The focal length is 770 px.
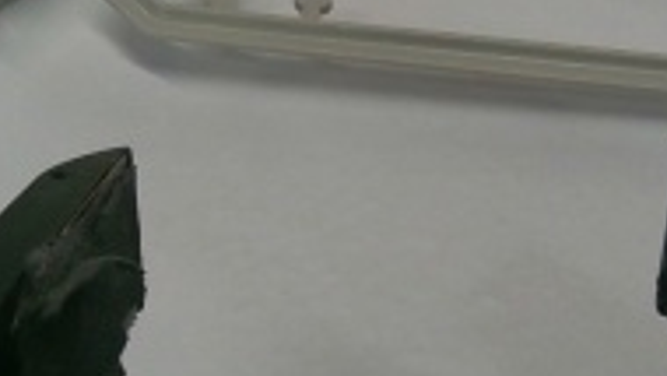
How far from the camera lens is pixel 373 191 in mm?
193

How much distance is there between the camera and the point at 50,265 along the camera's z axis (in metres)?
0.074

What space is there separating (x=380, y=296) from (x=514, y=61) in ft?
0.234

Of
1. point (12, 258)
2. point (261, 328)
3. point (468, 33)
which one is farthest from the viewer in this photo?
point (468, 33)

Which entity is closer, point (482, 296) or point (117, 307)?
point (117, 307)

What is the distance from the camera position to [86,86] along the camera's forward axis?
211 millimetres

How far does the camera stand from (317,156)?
19.8cm

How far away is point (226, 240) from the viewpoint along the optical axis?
190 millimetres

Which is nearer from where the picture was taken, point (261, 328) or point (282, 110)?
point (261, 328)

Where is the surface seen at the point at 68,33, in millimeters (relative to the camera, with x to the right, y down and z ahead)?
(-76, -45, 218)

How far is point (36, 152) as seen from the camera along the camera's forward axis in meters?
0.203

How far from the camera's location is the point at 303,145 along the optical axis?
0.199 meters

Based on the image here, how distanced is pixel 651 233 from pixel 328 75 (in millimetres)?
91

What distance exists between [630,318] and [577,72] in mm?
64

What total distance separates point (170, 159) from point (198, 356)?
0.052 m

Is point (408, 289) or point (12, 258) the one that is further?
point (408, 289)

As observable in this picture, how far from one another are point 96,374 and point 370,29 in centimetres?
13.7

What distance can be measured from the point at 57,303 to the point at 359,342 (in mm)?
113

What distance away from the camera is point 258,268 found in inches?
7.36

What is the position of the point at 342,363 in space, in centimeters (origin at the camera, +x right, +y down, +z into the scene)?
(0.2, 4.0, 17.7)

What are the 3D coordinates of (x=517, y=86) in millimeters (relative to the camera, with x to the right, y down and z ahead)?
(49, -27, 203)

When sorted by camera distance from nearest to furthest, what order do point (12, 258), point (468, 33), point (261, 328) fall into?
point (12, 258), point (261, 328), point (468, 33)

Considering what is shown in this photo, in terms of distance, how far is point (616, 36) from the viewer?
20.7cm
